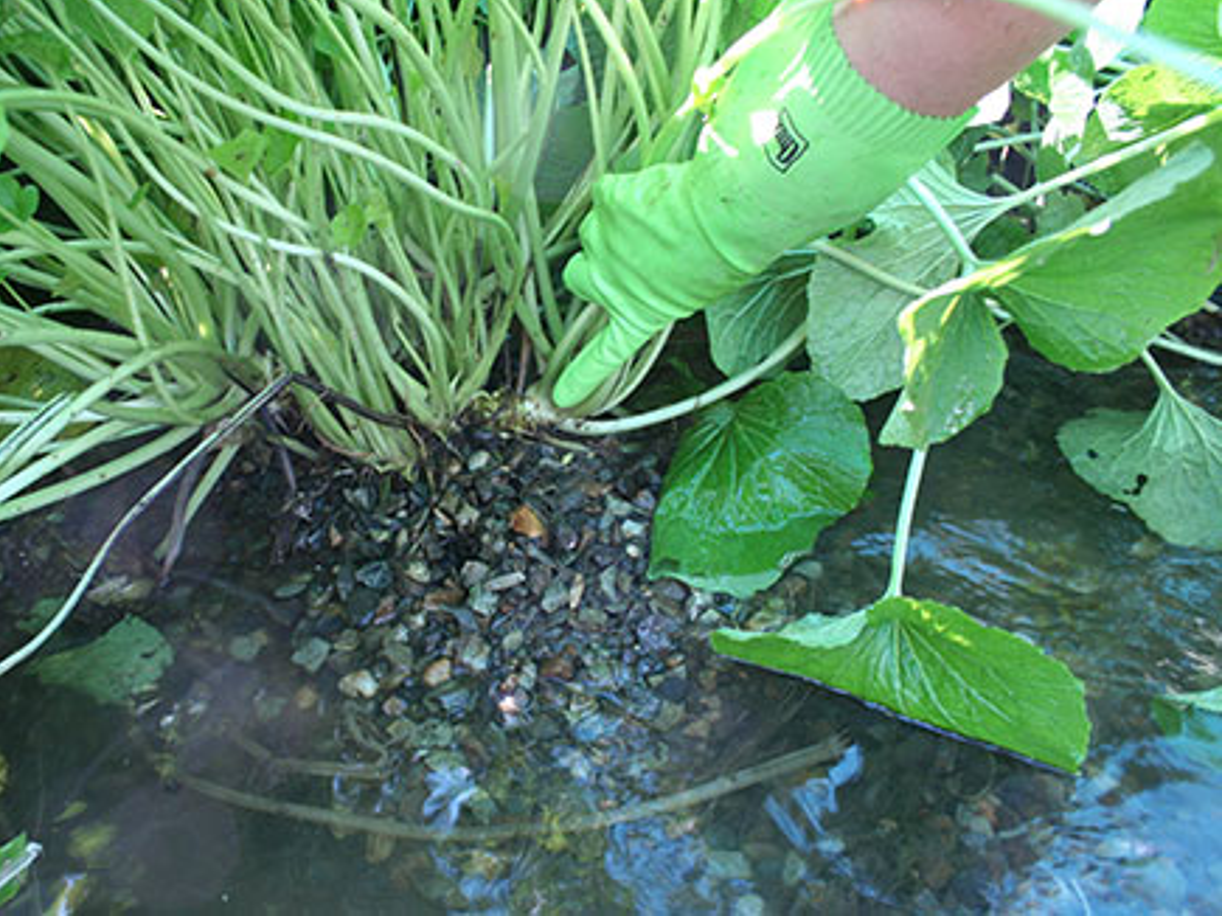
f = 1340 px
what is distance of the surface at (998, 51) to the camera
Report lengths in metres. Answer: 0.760 metres
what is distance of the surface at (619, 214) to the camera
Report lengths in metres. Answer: 0.996 metres
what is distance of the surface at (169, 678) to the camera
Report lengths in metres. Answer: 1.119 metres
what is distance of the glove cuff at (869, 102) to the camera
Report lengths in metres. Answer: 0.814 metres
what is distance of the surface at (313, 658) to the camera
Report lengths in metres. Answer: 1.126 metres
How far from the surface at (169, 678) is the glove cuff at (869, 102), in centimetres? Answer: 71.3 centimetres
